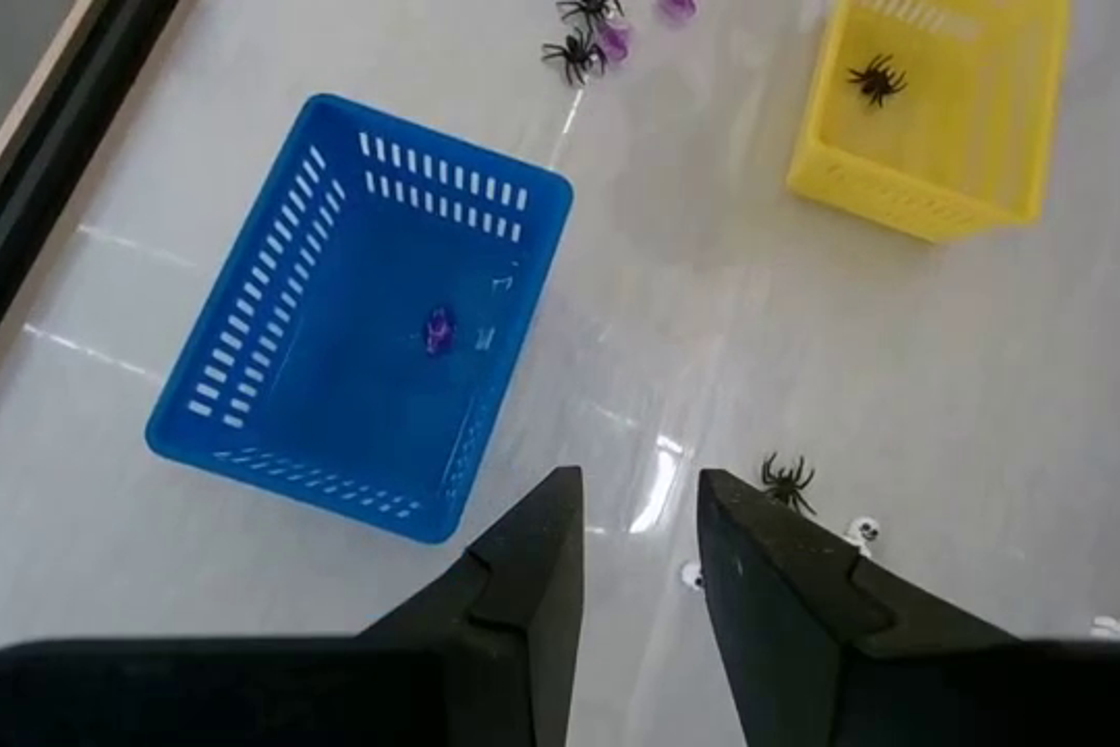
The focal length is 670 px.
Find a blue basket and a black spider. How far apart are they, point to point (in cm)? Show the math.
Blue basket: at (403, 227), depth ≈ 31.7 cm
Black spider: at (882, 84), depth ≈ 36.9 cm
Difference across the image ≈ 26.7 cm
Depth difference = 36.9 − 31.7 = 5.2 cm
Distance = √(difference across the image² + depth difference²) = √(26.7² + 5.2²) = 27.2 cm
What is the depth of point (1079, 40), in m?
0.401
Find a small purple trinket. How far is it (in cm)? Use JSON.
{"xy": [440, 324], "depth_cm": 31.0}
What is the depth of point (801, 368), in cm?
33.2
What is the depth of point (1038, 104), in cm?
32.1
